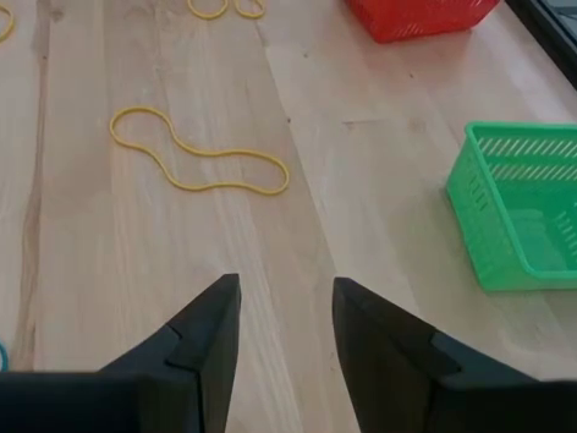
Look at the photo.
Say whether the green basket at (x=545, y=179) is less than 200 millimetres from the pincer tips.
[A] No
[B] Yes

A

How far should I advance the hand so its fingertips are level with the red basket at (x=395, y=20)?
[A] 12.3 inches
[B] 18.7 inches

A

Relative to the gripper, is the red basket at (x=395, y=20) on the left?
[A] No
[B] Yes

A

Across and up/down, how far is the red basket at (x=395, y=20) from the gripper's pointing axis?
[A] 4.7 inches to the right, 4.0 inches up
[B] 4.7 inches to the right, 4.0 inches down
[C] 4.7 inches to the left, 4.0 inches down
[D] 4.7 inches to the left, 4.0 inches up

A

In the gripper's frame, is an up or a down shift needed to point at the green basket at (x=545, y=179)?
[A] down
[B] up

A

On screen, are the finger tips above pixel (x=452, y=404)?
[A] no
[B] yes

B

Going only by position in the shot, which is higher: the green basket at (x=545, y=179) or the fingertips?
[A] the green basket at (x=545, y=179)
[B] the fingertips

A

